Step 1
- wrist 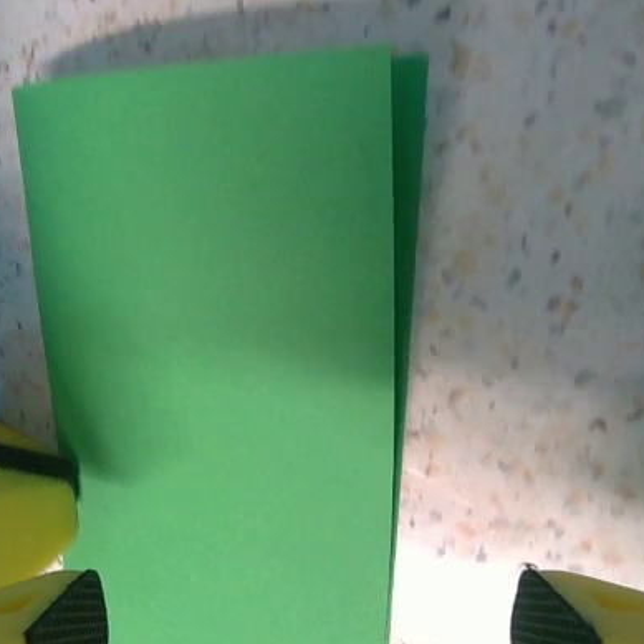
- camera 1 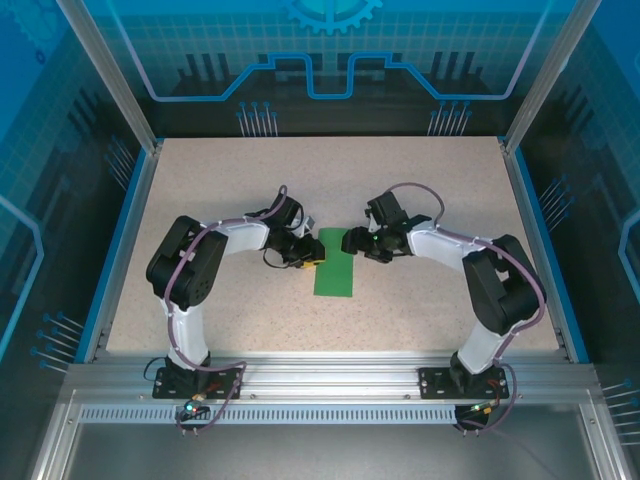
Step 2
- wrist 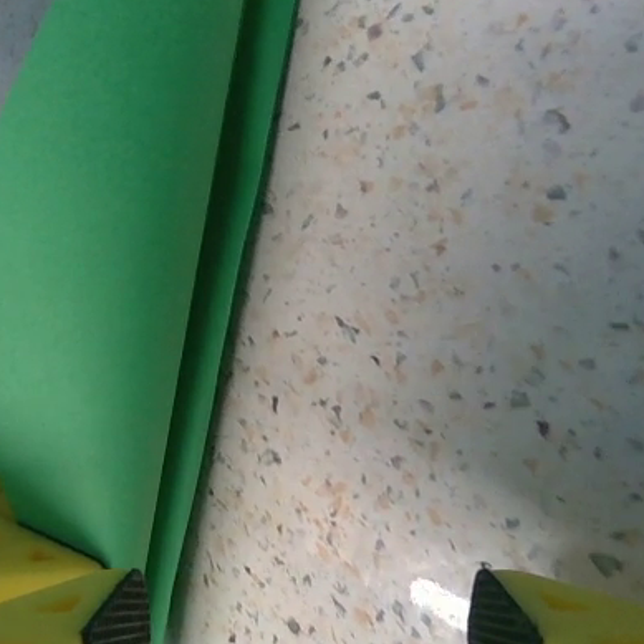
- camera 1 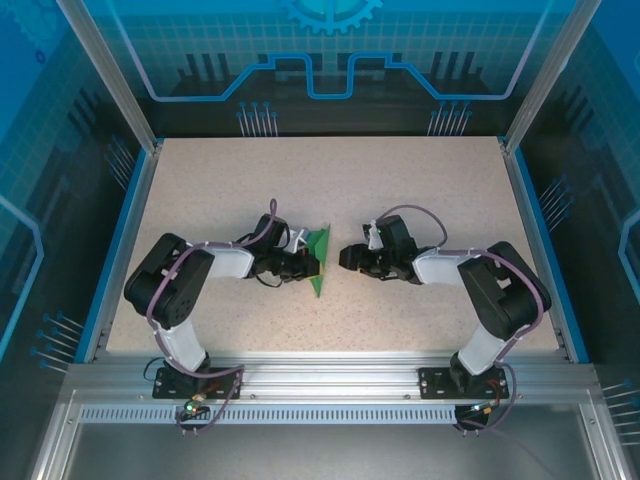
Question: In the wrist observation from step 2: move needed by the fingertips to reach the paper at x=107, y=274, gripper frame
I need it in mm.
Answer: 37 mm left, 34 mm up and 47 mm forward in the hand's frame.

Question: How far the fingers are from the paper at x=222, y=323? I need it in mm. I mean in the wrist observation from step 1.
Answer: Around 69 mm to the paper at x=222, y=323.

